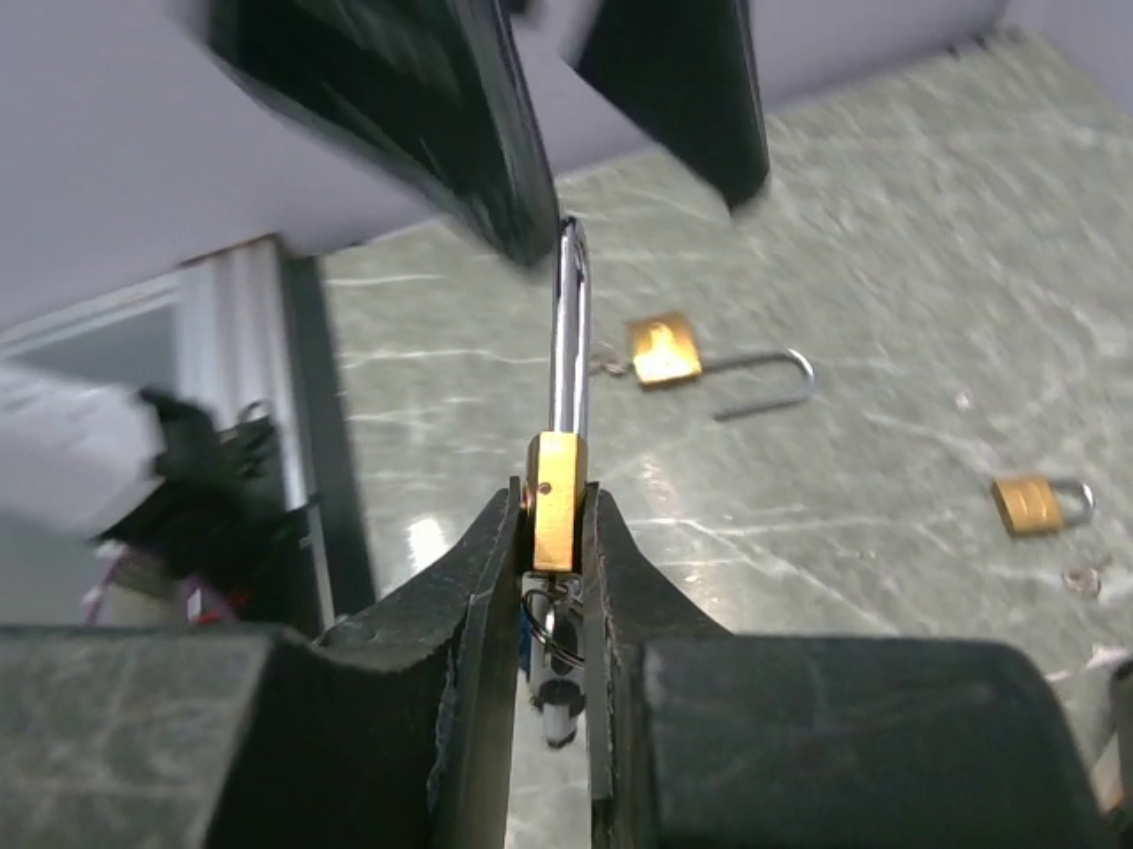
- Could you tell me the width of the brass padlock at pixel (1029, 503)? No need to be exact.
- 4 centimetres
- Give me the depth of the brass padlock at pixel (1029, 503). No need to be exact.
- 44 centimetres
